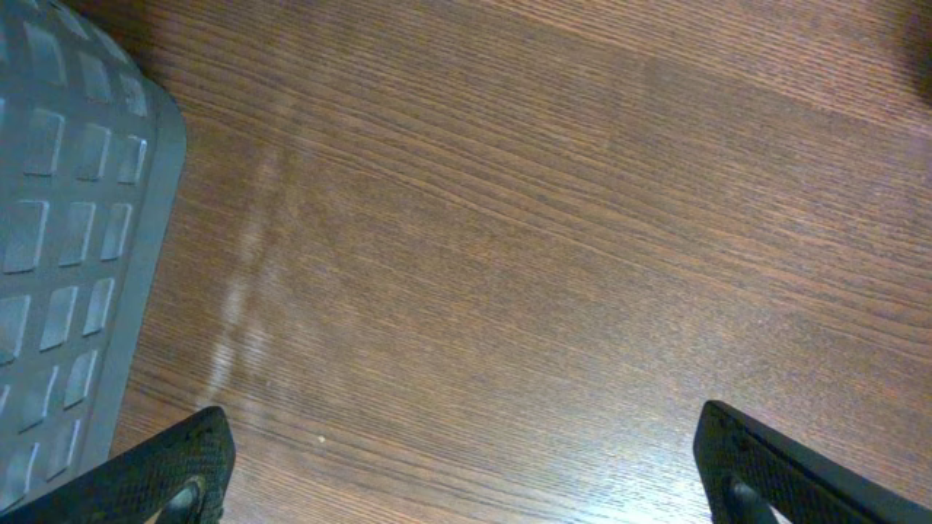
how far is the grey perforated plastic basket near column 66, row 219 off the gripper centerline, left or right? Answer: Left 0.156 m
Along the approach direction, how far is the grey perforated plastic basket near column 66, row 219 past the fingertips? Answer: 0.101 m
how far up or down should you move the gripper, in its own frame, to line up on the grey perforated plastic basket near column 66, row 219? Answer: Up 0.007 m
